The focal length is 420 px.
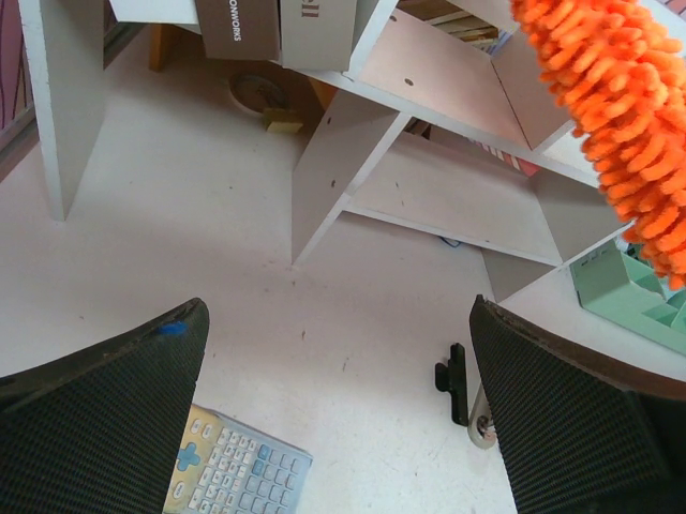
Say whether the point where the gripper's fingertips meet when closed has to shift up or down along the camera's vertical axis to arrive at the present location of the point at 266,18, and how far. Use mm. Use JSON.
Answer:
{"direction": "up", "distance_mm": 146}

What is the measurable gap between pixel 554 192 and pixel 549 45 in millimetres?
358

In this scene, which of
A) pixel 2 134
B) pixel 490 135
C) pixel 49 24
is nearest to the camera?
pixel 49 24

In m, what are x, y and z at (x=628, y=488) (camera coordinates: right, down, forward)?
(0.047, 0.038, 0.069)

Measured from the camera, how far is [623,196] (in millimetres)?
236

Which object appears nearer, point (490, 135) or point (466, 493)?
point (490, 135)

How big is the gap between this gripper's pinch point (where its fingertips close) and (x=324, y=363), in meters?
0.315

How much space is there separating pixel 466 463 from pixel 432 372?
0.340 ft

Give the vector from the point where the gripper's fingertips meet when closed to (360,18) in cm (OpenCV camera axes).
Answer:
(1.3, -16.9, 11.6)

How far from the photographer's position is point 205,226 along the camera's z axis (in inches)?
18.61

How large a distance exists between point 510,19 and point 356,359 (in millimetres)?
381

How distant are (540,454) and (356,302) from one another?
417 millimetres

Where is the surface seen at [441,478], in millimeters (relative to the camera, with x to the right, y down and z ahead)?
(103, 232, 438)

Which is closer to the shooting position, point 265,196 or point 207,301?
point 207,301

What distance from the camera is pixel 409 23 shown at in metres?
0.394

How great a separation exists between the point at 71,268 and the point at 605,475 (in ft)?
1.419

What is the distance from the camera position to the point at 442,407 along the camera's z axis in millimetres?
485

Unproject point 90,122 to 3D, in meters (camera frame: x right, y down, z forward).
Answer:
(-0.254, -0.135, 0.420)

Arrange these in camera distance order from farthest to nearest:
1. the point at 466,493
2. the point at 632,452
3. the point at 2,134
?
the point at 2,134, the point at 466,493, the point at 632,452

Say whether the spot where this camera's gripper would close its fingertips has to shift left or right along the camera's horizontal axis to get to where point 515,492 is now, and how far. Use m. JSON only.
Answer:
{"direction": "right", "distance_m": 0.047}

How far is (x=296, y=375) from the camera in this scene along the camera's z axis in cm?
42.8

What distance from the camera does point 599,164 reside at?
0.245m

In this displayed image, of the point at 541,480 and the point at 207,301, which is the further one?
the point at 207,301

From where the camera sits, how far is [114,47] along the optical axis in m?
0.554

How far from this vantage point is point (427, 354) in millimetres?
515

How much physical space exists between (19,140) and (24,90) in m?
0.062

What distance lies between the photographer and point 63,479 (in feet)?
0.242
